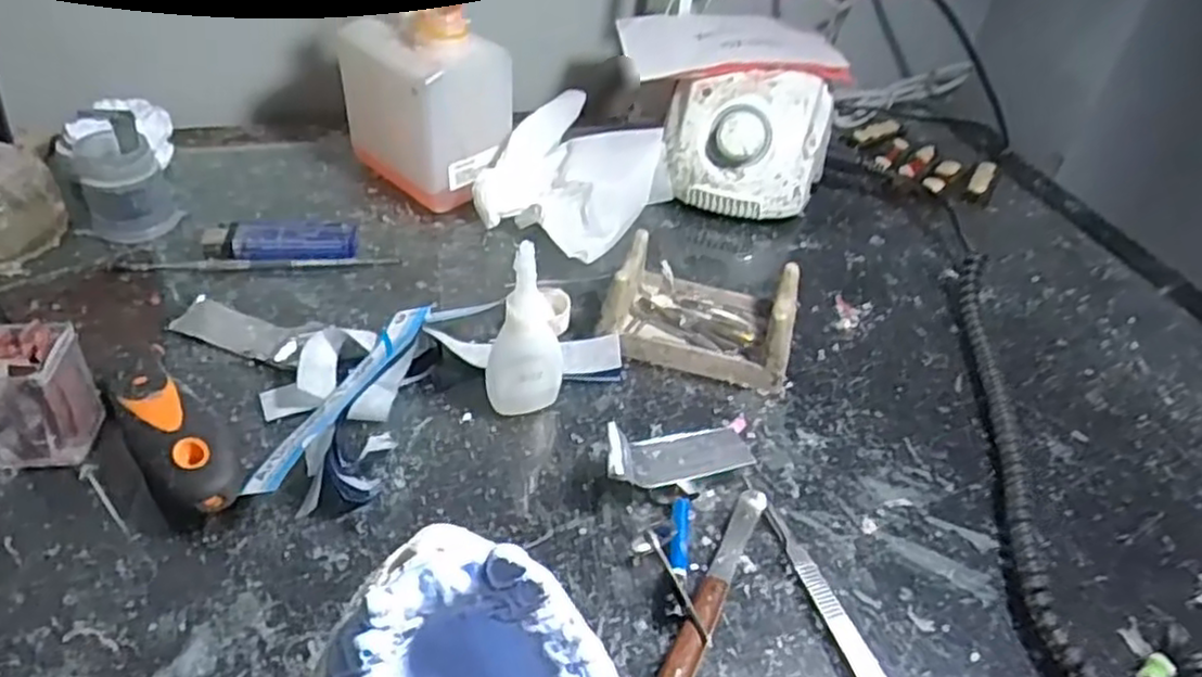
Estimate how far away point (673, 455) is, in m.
0.325
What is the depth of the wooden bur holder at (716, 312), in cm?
40.9
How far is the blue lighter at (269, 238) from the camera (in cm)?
44.3
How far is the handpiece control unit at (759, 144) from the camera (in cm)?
51.1
